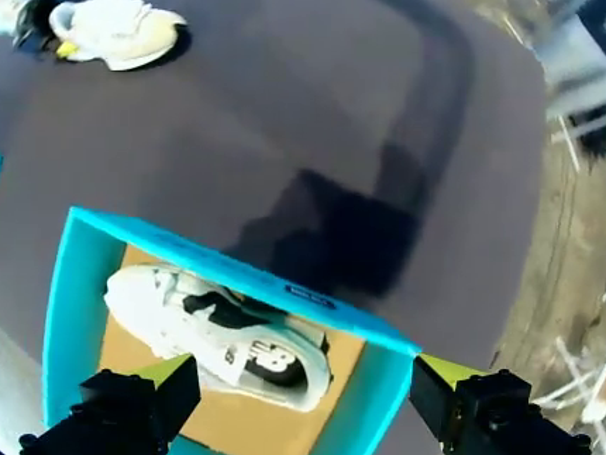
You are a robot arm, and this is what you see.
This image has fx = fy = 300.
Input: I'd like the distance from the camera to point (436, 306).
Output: 0.388 meters
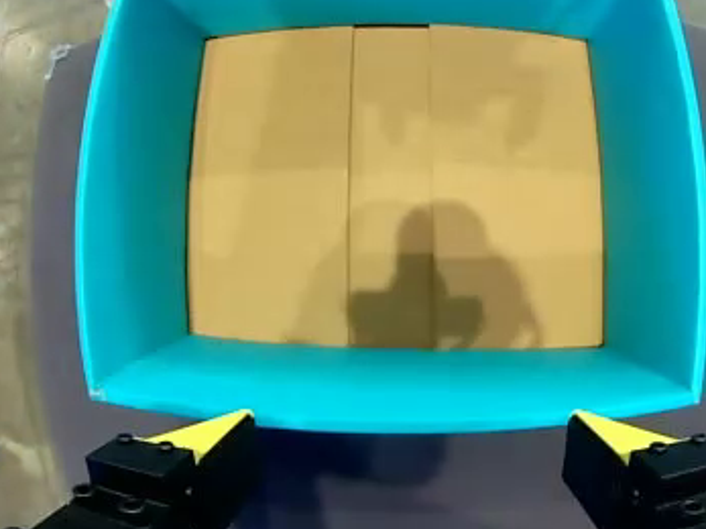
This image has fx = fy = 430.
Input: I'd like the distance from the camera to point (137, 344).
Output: 0.284 meters
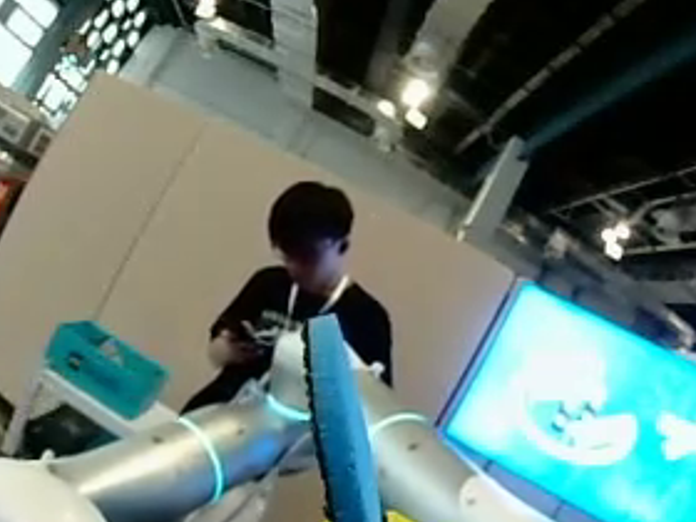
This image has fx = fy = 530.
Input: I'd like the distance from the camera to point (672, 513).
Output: 1.392 meters
